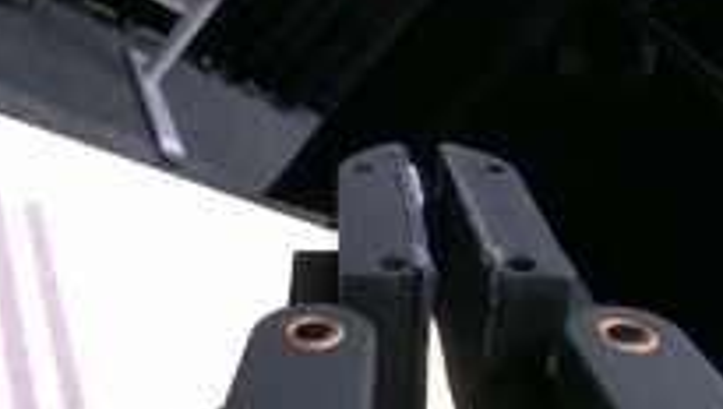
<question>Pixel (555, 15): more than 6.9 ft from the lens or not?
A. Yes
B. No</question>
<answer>B</answer>
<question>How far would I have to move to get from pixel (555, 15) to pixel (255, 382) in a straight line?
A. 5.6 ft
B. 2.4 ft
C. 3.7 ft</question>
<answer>A</answer>
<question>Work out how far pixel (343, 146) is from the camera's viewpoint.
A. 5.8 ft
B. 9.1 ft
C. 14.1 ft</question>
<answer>A</answer>
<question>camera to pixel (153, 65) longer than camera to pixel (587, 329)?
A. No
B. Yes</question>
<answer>B</answer>
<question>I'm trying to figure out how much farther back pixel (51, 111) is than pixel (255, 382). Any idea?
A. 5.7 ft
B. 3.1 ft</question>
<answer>A</answer>
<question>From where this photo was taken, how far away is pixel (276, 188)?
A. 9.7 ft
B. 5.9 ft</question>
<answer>B</answer>
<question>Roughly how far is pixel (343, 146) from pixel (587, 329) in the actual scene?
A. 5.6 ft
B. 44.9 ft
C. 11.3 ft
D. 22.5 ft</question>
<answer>A</answer>
